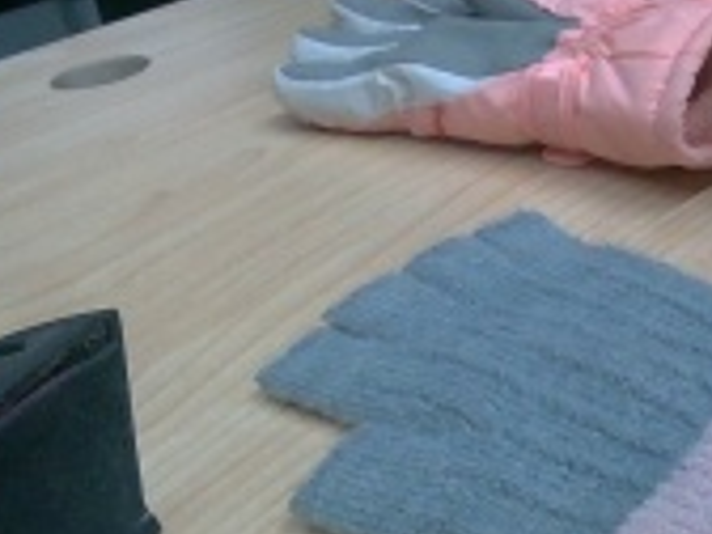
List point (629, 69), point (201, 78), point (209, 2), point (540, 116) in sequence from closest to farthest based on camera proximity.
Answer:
point (629, 69) → point (540, 116) → point (201, 78) → point (209, 2)

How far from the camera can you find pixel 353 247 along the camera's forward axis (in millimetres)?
284

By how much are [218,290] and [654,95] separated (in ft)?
0.458

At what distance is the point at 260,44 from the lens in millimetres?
497

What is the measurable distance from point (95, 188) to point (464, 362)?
20.3 cm

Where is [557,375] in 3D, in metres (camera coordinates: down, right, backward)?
(0.023, 0.044, -0.194)

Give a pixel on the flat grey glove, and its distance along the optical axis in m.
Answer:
(659, 447), 0.168 m

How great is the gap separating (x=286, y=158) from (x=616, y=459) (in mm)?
215

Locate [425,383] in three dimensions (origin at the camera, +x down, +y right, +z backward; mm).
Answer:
(26, 16, -203)

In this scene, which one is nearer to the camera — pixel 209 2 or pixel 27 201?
pixel 27 201

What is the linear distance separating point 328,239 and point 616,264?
0.099 metres

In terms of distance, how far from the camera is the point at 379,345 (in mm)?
220

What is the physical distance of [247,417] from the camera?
0.727 feet

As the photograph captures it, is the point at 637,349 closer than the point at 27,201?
Yes

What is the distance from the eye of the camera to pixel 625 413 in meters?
0.178

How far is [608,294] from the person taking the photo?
8.54 inches

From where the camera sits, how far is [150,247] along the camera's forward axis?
12.23 inches

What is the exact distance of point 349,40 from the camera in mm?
388
